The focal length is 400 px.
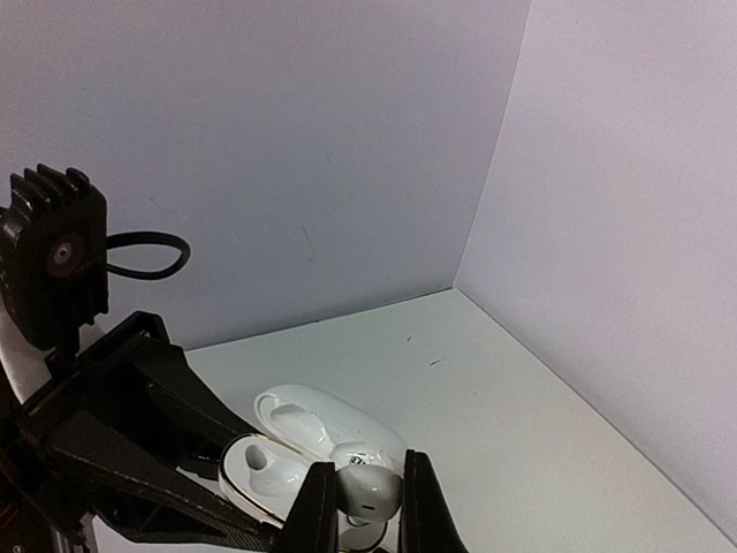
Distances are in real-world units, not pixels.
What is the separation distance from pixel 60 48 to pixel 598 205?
28.34 inches

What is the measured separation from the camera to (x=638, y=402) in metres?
0.501

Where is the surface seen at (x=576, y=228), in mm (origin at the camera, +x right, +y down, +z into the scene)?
(344, -77, 565)

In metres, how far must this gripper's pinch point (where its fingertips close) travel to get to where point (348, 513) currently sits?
0.010

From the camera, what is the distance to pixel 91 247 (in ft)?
0.342

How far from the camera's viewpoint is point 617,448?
0.486 m

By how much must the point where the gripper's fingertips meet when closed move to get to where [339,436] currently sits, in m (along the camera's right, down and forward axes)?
(-0.005, -0.006, 0.014)

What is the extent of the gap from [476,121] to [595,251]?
290 mm

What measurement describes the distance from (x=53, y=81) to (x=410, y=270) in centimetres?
62.6

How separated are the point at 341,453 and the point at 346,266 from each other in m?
0.533

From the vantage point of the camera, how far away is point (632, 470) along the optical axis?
0.449m

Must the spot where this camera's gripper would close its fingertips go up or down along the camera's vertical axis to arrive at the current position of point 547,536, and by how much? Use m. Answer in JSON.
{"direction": "down", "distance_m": 0.255}

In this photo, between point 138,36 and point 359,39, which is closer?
point 138,36

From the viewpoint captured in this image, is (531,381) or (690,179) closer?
(690,179)

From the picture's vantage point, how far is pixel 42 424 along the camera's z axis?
0.328 feet

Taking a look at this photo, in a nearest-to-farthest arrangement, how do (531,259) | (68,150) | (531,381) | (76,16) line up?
(76,16)
(68,150)
(531,381)
(531,259)

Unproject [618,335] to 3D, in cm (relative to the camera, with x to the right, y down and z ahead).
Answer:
(40.5, 9.2, 52.7)

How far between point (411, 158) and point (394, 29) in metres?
0.201

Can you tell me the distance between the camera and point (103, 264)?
11.2 cm

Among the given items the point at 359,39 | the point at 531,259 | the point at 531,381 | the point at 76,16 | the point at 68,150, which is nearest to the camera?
the point at 76,16

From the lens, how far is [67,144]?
32.4 centimetres

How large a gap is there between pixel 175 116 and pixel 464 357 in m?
0.543

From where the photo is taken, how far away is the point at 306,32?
0.400 metres

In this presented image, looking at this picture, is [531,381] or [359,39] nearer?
[359,39]

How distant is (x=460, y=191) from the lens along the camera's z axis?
68.7cm

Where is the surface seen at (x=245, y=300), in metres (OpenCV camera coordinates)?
(-0.168, 0.034, 0.564)

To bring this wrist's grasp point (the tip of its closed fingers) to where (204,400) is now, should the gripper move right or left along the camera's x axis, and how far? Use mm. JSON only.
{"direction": "left", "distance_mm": 57}
